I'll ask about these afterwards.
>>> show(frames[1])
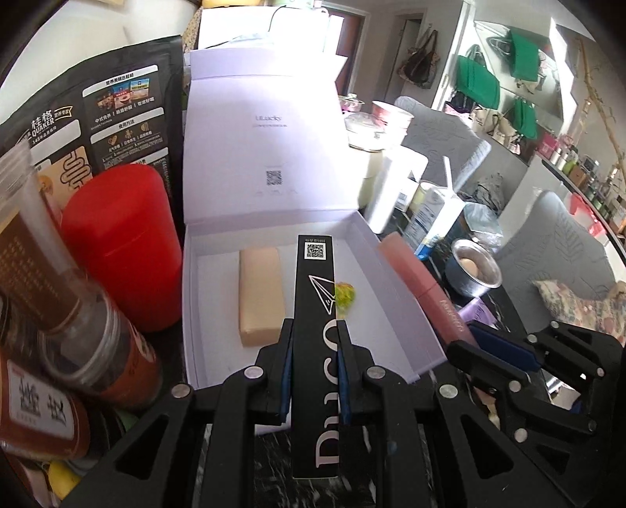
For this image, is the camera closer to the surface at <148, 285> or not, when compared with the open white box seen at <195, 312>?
yep
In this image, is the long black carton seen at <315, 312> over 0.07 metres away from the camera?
yep
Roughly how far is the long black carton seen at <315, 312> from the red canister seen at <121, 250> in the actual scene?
approximately 0.143 metres
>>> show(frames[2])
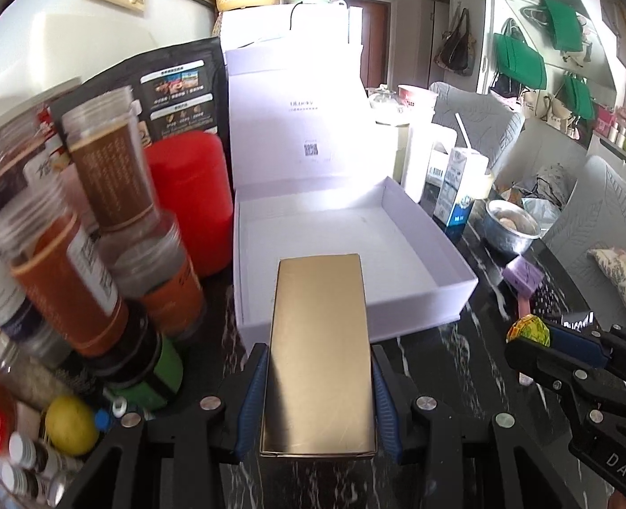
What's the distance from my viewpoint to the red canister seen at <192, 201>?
approximately 0.243 metres
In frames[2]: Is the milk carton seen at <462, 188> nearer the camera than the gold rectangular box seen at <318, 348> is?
nope
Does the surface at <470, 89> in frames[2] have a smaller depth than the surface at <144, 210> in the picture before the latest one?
nope
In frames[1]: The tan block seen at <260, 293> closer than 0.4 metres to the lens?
yep
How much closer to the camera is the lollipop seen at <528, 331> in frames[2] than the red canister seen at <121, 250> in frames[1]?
0.021 metres
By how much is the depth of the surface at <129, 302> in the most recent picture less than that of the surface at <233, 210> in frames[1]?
0.085 metres
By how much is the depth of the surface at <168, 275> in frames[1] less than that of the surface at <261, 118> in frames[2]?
0.182 metres
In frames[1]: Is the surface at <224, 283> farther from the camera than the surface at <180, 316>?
yep
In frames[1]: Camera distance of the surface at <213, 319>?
approximately 0.238 metres
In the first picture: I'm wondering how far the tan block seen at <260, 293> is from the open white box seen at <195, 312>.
approximately 0.074 metres
